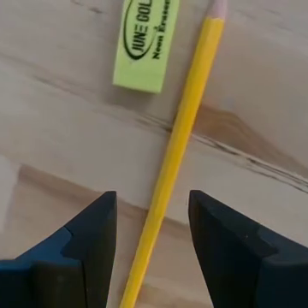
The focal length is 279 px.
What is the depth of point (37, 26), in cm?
10.7
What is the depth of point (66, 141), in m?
0.122
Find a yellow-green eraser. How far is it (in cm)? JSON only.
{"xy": [146, 43], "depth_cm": 10.4}
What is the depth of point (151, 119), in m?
0.117
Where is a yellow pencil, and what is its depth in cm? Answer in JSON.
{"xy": [180, 138], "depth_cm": 11.6}
